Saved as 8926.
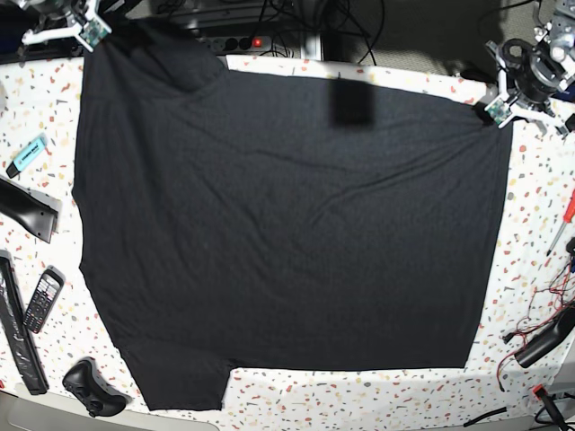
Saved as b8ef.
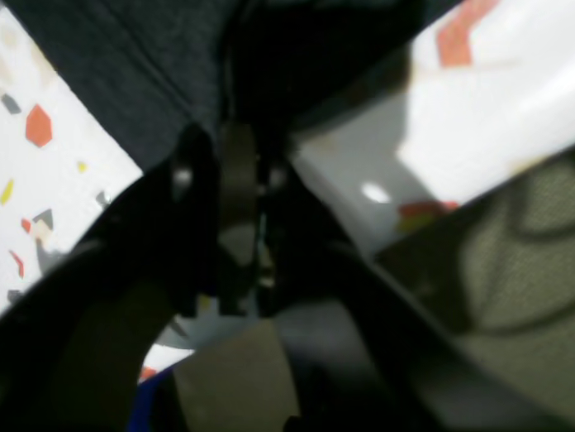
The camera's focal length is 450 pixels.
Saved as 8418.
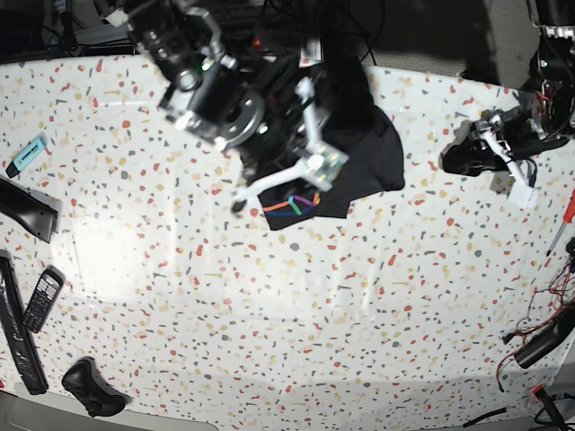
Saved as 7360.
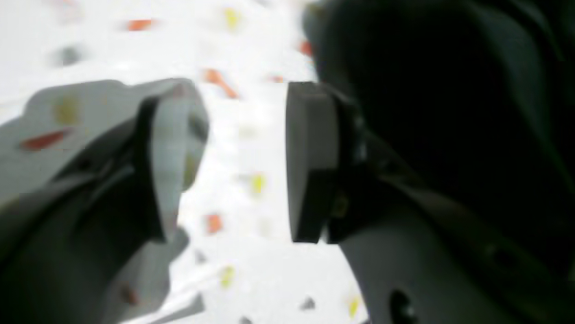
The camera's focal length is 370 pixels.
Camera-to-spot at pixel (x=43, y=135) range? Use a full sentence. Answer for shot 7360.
In camera coordinates, the spot at pixel (x=43, y=135) has a depth of 113 mm.

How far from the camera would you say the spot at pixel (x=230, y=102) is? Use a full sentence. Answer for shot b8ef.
Relative to the camera, the spot at pixel (x=230, y=102) sits at a depth of 111 mm.

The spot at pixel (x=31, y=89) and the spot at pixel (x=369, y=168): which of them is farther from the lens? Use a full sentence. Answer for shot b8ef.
Of the spot at pixel (x=31, y=89) and the spot at pixel (x=369, y=168), the one sitting further away is the spot at pixel (x=31, y=89).

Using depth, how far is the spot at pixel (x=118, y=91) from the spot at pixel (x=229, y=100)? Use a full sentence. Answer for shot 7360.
Measured point to point, the spot at pixel (x=118, y=91) and the spot at pixel (x=229, y=100) are 46 mm apart.

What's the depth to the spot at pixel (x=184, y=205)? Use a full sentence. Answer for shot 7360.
Judging by eye, the spot at pixel (x=184, y=205) is 142 mm from the camera.

